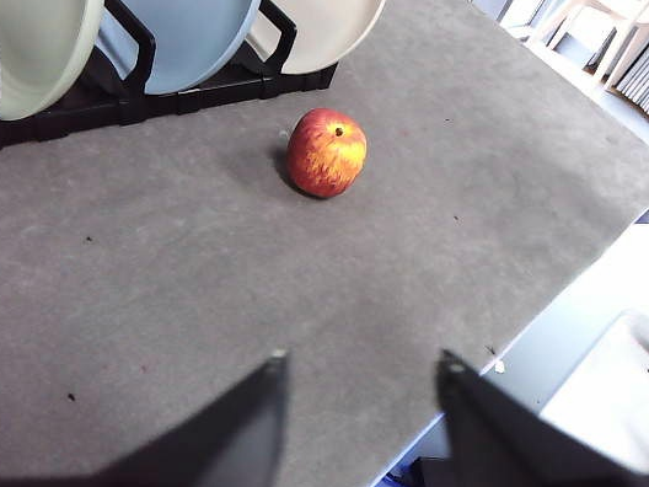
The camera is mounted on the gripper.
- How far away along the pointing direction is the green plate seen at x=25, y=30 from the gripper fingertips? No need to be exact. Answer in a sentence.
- The approach-axis offset between the TCP and the green plate seen at x=25, y=30 is 33 centimetres.
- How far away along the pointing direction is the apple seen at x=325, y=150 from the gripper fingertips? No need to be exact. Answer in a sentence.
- The approach-axis offset between the TCP and the apple seen at x=325, y=150 is 37 centimetres.
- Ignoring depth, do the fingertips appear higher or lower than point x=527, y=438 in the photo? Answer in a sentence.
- The fingertips are higher in the photo.
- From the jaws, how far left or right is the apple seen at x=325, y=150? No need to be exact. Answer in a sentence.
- Compared with the fingertips, the apple seen at x=325, y=150 sits off to the side by 3 centimetres left.
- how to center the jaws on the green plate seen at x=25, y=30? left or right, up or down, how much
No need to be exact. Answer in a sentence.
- To point right at the green plate seen at x=25, y=30, I need to shift 25 centimetres left and 8 centimetres up.
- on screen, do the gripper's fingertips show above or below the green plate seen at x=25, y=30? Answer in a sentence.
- The gripper's fingertips appear below the green plate seen at x=25, y=30 in the photo.
